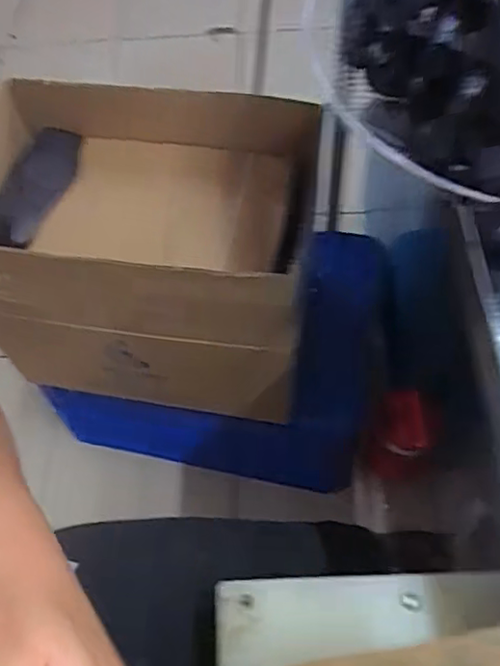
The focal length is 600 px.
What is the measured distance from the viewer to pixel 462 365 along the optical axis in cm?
106.8

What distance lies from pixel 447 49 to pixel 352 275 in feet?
2.171

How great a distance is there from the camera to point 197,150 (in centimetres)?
85.2

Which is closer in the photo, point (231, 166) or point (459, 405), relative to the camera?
point (231, 166)

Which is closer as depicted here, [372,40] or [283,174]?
[372,40]

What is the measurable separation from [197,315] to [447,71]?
0.346 metres

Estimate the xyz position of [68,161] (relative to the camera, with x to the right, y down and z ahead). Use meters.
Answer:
(-0.261, -0.248, 0.864)

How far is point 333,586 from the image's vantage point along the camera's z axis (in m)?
0.464

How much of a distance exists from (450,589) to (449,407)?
63.0 centimetres

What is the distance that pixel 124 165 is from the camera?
2.708ft

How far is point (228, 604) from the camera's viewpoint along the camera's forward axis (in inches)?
18.16

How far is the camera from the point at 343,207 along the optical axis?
56.68 inches

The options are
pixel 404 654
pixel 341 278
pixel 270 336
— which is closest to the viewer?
pixel 404 654

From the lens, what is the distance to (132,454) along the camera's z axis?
47.83 inches

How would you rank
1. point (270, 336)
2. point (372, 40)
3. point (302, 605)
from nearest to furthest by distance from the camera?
point (302, 605), point (372, 40), point (270, 336)

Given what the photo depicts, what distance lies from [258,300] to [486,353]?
1.778 ft

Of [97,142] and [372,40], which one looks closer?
[372,40]

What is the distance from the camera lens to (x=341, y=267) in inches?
44.84

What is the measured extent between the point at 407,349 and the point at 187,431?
429 millimetres

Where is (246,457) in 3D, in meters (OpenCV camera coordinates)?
(-0.008, 0.234, 1.132)

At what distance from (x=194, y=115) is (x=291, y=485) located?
708mm

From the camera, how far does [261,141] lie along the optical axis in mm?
829

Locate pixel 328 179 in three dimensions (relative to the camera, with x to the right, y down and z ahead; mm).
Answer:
(170, -336, 1333)
